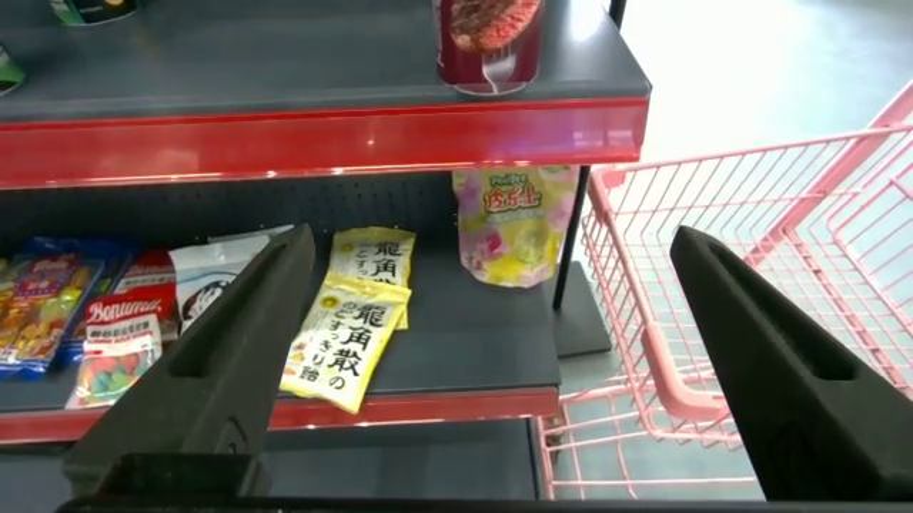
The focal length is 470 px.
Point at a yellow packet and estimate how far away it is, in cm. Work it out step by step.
Pixel: (340, 341)
Edges: (315, 397), (369, 280)
Size in pixels = √((369 - 315)² + (397 - 280)²) = 129 px
True size ≈ 17.9 cm
Distance = focal length × true size / size in pixels = 470 × 17.9 / 129 = 65.2 cm
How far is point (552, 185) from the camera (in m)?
0.63
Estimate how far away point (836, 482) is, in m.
0.07
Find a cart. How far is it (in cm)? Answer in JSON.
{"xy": [803, 201], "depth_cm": 66.4}
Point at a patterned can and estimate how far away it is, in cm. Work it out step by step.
Pixel: (490, 29)
Edges: (438, 47), (539, 47)
Size in pixels = 539 - 438 = 101 px
True size ≈ 5.9 cm
Distance = focal length × true size / size in pixels = 470 × 5.9 / 101 = 27.5 cm
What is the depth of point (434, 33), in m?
0.34
